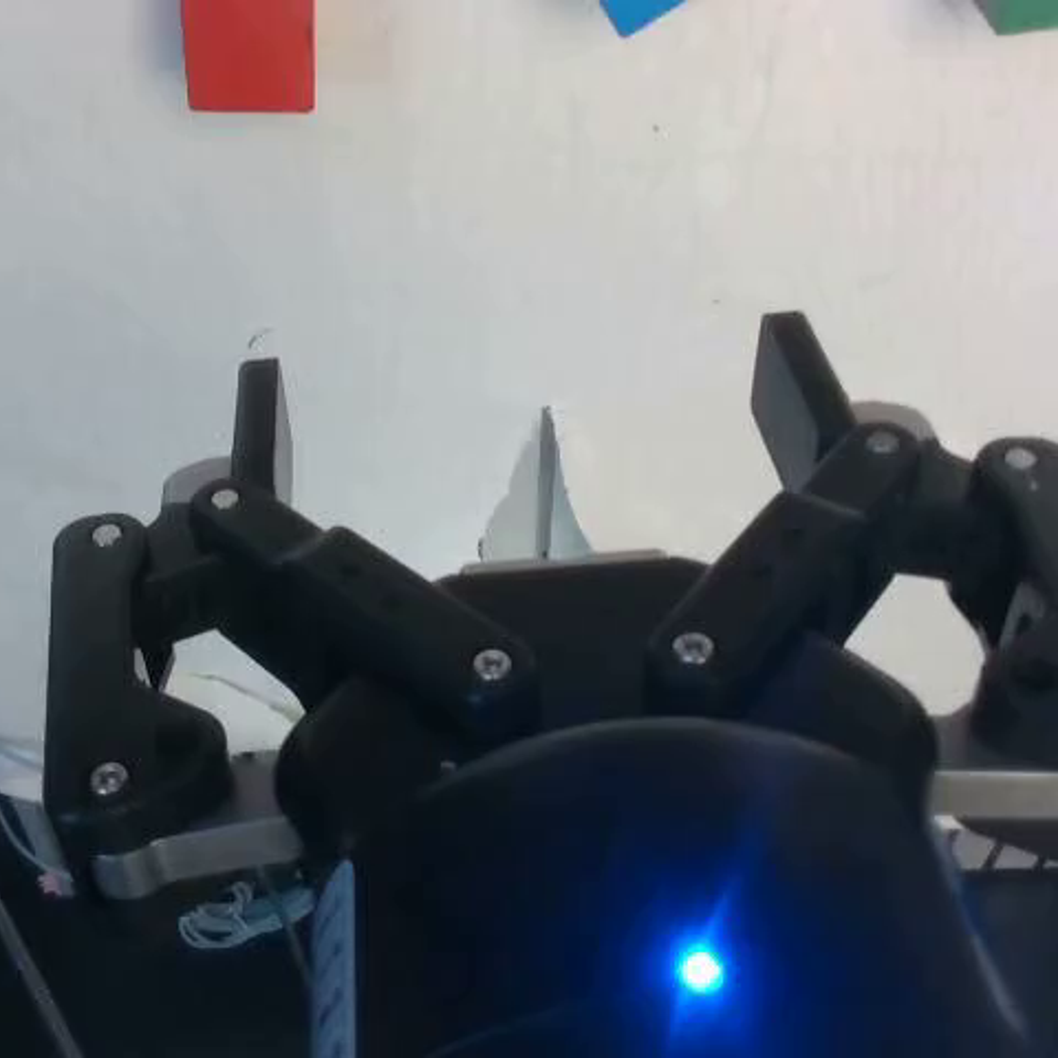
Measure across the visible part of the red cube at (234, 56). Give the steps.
Actual size ≈ 4.8 cm
Opposite edges: (186, 56), (314, 56)
Size in the image = 314 - 186 = 128 px
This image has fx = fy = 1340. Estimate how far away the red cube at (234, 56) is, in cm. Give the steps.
Depth = focal length * actual size / size in the image = 1340 * 4.8 / 128 = 50.2 cm
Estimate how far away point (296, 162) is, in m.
0.600
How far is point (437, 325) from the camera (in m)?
0.666
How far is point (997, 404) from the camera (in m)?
0.702
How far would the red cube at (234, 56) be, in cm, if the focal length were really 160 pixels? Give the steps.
Depth = focal length * actual size / size in the image = 160 * 4.8 / 128 = 6.0 cm
